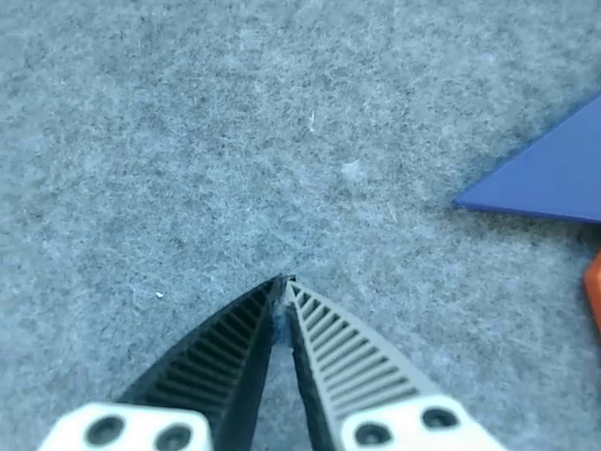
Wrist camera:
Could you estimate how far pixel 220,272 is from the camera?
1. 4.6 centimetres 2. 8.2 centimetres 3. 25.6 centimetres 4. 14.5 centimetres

4

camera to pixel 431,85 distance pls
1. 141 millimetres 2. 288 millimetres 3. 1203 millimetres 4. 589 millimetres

1

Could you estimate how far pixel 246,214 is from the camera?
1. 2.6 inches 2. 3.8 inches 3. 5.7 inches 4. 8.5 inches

3

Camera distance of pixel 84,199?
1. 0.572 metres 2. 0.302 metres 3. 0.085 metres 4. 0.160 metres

4

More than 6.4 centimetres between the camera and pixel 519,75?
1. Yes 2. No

1

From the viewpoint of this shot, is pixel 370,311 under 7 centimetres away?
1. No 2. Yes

1

